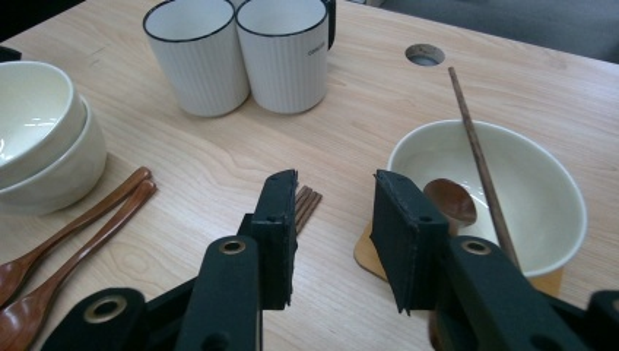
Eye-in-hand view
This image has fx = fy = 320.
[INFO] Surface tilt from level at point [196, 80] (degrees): 89
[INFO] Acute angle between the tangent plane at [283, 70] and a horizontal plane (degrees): 88
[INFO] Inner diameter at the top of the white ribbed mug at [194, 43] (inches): 3.1
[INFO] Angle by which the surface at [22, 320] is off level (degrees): 11
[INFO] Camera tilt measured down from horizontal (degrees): 54
